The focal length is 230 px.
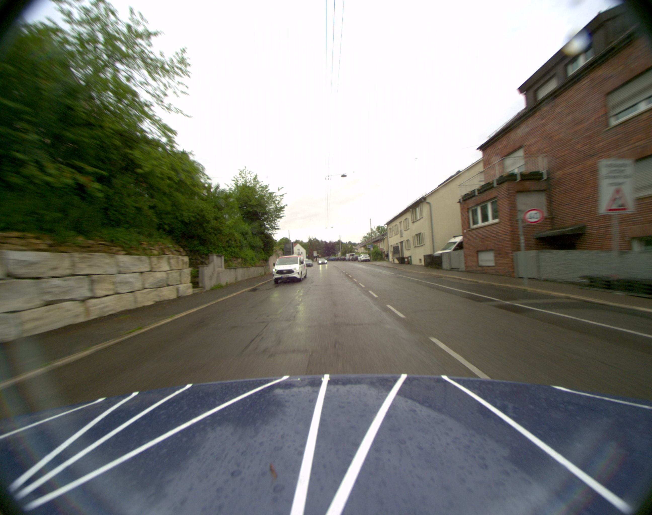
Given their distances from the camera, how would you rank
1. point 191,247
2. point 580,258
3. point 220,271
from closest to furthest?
point 580,258 → point 220,271 → point 191,247

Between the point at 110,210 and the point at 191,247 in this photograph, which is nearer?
the point at 110,210

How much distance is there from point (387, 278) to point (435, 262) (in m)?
6.52

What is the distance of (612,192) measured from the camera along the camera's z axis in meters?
6.68

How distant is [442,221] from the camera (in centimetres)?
2122

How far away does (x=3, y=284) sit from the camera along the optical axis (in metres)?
5.13

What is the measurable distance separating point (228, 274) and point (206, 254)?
192cm

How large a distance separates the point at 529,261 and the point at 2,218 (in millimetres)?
17676

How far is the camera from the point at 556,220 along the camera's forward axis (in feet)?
35.6

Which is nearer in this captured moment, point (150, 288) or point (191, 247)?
point (150, 288)

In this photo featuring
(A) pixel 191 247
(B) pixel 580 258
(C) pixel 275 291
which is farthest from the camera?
(A) pixel 191 247

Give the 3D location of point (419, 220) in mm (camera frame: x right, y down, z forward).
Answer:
(9391, -4046, 23184)

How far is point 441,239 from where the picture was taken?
69.5 feet

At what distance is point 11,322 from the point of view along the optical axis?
5.08m

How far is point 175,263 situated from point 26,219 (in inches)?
185

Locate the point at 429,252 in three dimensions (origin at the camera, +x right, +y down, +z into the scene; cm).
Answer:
(960, -73, 2155)

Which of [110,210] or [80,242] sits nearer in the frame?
[80,242]

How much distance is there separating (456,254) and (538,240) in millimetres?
5198

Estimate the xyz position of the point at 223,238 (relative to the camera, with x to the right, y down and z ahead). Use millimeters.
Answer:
(-7176, -1520, 15858)

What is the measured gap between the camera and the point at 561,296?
24.3ft

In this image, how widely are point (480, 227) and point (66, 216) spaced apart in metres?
18.0

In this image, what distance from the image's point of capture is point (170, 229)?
49.7 feet

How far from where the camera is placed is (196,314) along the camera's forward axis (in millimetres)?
8020
